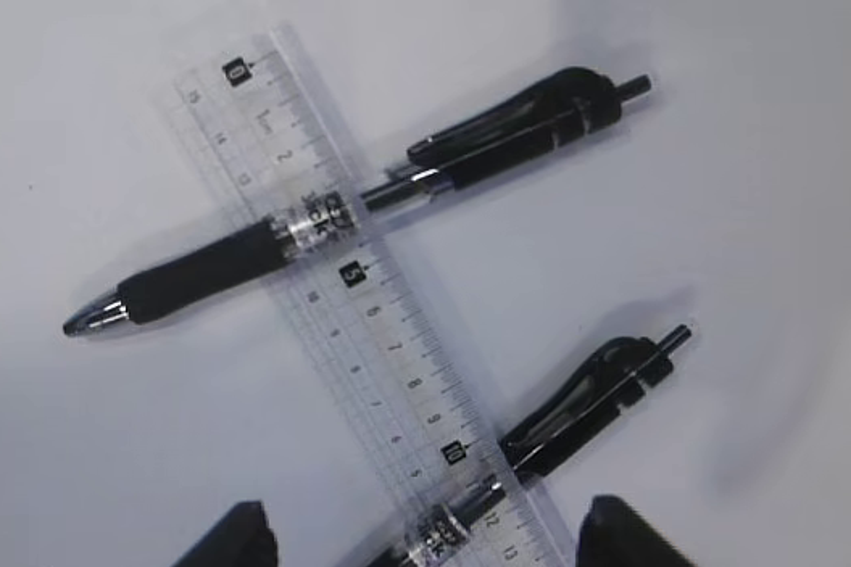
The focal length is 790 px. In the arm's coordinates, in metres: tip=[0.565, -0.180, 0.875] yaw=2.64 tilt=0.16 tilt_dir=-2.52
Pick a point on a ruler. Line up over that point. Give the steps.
Ruler: at (379, 345)
Spot straight below the gripper: (396, 380)
Error right in the picture ≈ -0.004 m
Error up in the picture ≈ 0.008 m
Picture right, in the arm's axes = (cos(yaw), sin(yaw)) = (cos(2.64), sin(2.64)) = (-0.877, 0.481)
Picture up, in the arm's axes = (-sin(yaw), cos(yaw)) = (-0.481, -0.877)
Move = error right × picture right + error up × picture up = -0.004 × (-0.877, 0.481) + 0.008 × (-0.481, -0.877) = (0.000, -0.009) m
New position = tip + move = (0.565, -0.180) + (0.000, -0.009) = (0.565, -0.189) m
Length of the move = √(0.000² + (-0.009)²) = 0.009 m
Already lined up (within 0.02 m)? 0.009 < 0.02, so yes
